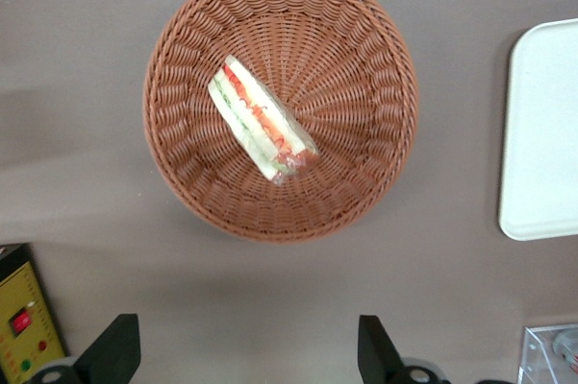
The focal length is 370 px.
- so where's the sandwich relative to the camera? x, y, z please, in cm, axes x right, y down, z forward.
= (-1.7, -7.8, 35.8)
